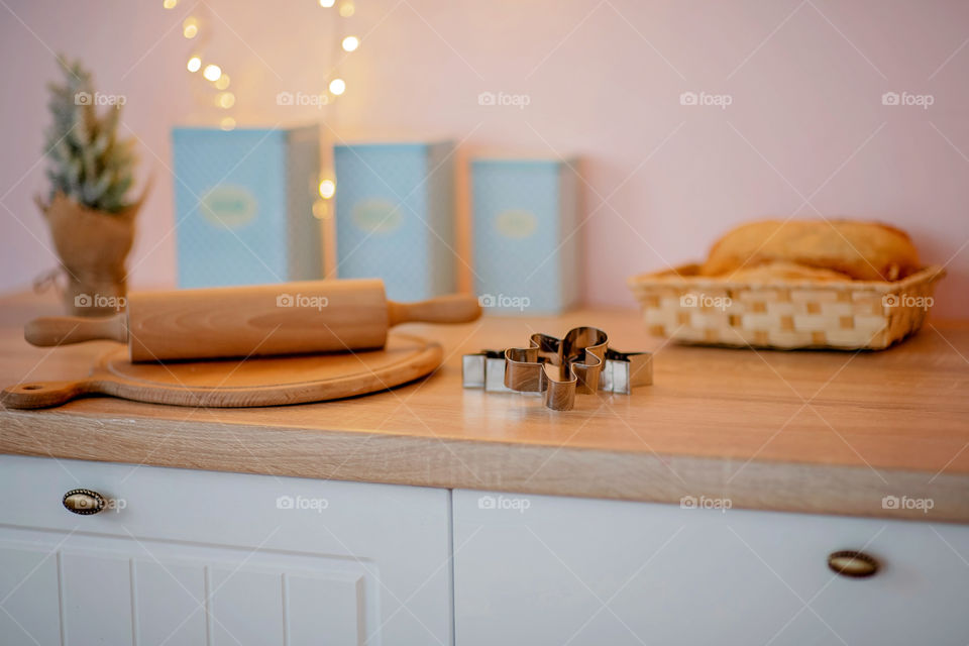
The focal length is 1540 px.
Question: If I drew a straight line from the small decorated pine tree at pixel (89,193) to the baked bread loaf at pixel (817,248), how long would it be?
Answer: 0.77 m

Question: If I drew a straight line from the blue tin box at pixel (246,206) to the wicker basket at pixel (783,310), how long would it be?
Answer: 0.60 m

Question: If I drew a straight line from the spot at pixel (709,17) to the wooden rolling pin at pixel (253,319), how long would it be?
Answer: 0.59 m

